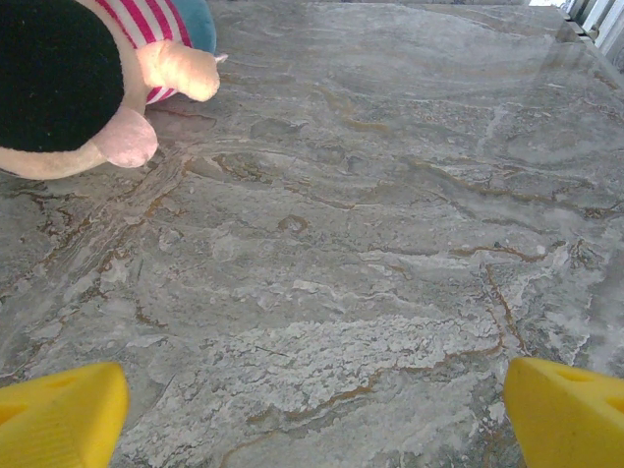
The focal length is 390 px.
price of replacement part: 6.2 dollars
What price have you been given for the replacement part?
The replacement part costs 6.2 dollars.
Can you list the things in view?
I can see a plush toy, a grey marbled surface and my two yellow gripper fingers.
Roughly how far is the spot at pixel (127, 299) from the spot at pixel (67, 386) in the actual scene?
Around 3.9 in.
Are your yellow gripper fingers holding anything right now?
No, there is nothing between them.
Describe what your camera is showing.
A plush toy with a black head and a pink-and-white striped top lies at the upper left of a grey marbled surface, with my yellow gripper fingers at the lower corners.
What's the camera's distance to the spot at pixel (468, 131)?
Around 9.7 in.
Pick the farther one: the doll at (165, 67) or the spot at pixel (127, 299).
The doll at (165, 67).
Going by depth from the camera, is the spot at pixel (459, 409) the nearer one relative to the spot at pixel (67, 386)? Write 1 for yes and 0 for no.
0
